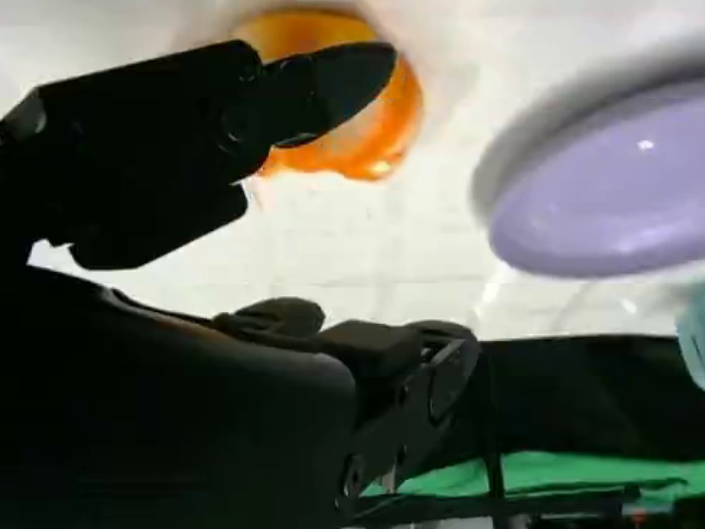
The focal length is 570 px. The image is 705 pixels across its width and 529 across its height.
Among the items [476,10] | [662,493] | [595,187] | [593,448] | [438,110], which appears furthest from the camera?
[662,493]

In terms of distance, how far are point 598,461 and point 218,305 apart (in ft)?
2.425

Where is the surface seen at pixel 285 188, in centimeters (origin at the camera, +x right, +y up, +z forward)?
(-3.9, 4.5, 33.3)

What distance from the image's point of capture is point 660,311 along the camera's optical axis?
56.8 centimetres

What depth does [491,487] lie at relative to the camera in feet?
3.046

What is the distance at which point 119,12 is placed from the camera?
0.216 m

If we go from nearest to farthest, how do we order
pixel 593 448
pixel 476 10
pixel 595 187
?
pixel 476 10, pixel 595 187, pixel 593 448

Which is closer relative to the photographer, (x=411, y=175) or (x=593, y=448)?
(x=411, y=175)

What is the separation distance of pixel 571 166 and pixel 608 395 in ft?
2.523

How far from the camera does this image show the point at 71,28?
22.1 cm

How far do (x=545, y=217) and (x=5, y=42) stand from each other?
12.22 inches

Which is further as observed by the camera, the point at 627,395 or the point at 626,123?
the point at 627,395

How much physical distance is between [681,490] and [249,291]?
46.33 inches

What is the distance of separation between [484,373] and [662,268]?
25.19 inches

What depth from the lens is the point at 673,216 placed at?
370mm

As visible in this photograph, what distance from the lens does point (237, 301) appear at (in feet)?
1.602

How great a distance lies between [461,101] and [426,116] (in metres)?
0.019

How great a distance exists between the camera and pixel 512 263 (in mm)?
382

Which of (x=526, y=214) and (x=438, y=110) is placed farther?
(x=526, y=214)

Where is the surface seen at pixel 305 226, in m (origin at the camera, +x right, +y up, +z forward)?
(-0.031, 0.026, 0.376)

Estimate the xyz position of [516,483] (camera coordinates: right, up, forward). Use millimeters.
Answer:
(301, -402, 1042)

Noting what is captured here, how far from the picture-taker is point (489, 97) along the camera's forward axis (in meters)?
0.268

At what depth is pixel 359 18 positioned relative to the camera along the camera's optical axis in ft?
0.729
